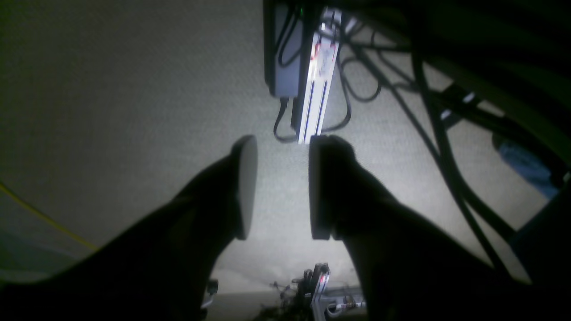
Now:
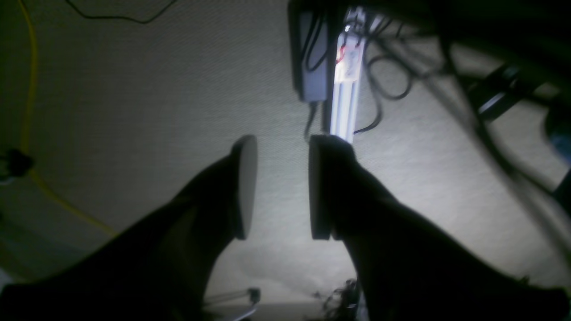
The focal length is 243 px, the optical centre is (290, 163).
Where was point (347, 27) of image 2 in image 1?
[323, 26]
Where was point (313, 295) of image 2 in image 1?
[271, 285]
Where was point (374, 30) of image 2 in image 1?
[349, 32]
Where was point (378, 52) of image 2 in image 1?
[351, 54]
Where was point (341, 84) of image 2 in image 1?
[313, 81]
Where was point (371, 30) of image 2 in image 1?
[346, 32]
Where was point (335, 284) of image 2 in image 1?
[293, 275]
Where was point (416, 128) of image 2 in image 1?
[380, 131]
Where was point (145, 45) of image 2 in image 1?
[97, 15]
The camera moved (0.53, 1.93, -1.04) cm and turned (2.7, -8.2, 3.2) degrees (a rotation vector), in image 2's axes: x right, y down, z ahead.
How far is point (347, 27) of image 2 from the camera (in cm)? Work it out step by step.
In image 1: (323, 26)
Lens distortion: small
With the camera's turn undone = (323, 26) rotated by (-2.7, 8.2, -3.2) degrees = (351, 35)
Shift in y = 35 - 27 = 8 px, too small to triangulate
Depth ≈ 47.3 cm
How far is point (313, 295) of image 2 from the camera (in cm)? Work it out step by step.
In image 1: (271, 285)
Lens distortion: small
With the camera's turn undone = (271, 285) rotated by (-2.7, 8.2, -3.2) degrees = (313, 300)
Shift in y = 300 - 295 = 5 px, too small to triangulate
Depth ≈ 131.8 cm
